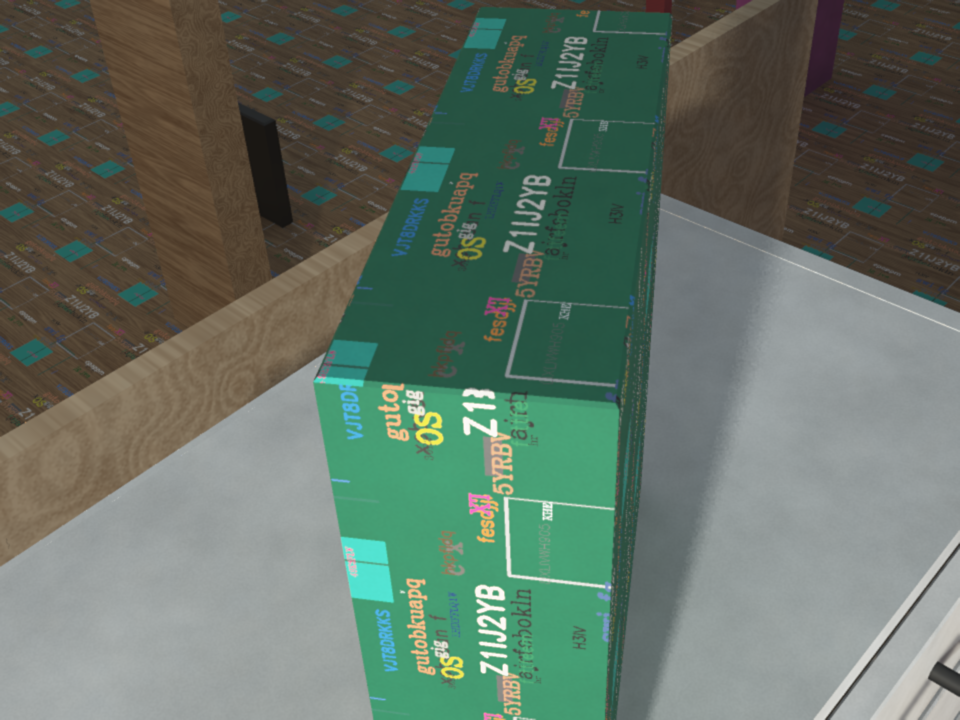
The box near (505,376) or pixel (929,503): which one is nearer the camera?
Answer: The box near (505,376)
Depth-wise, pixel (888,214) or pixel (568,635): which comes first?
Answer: Pixel (568,635)
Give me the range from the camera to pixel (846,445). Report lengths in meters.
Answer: 0.467 meters
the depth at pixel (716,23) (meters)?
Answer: 1.061 meters
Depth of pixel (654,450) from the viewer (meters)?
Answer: 0.469 meters
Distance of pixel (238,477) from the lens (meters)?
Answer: 0.468 meters
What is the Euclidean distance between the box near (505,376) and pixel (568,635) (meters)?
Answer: 0.069 meters
